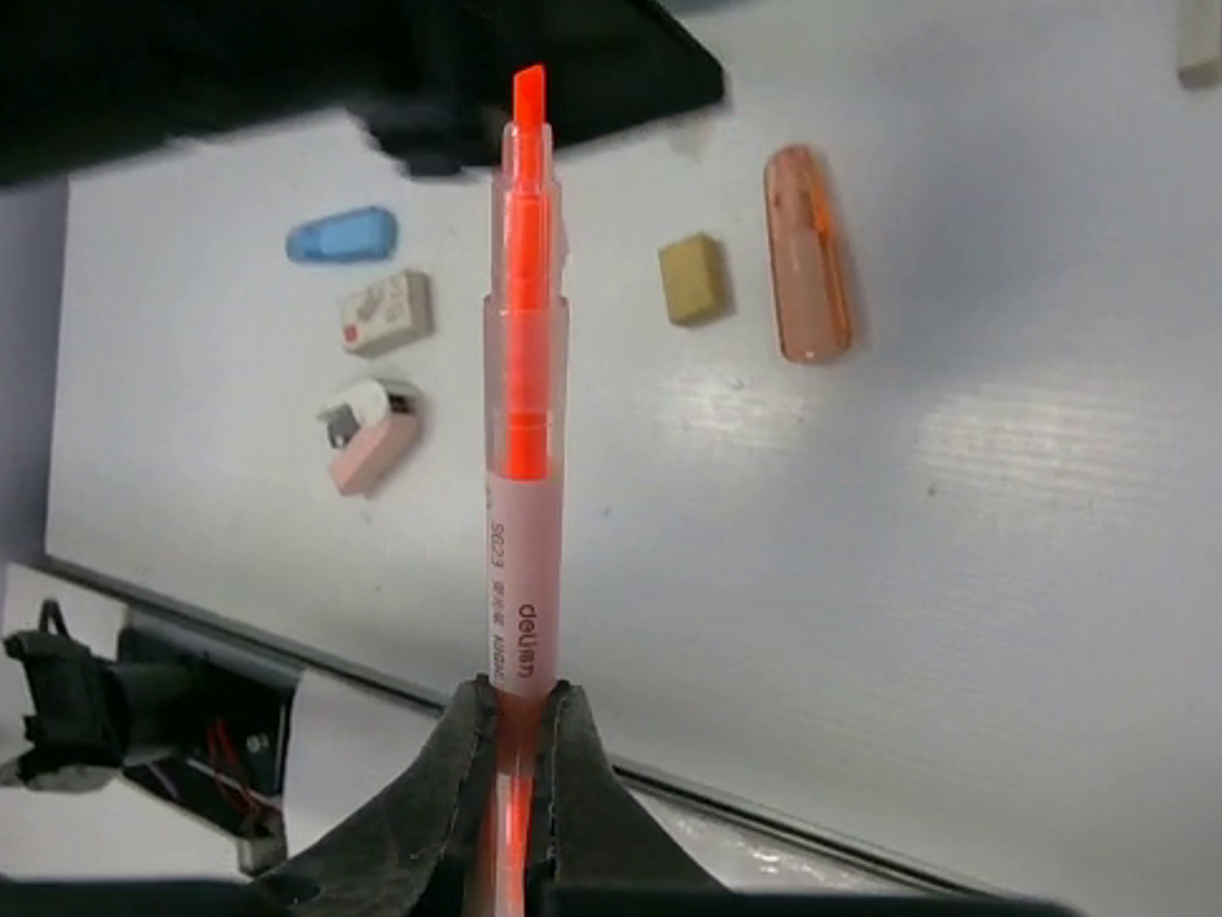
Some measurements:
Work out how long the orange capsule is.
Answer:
Around 8.7 cm.
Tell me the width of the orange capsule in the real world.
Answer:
Around 2.5 cm.
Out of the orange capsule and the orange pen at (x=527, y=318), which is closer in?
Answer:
The orange pen.
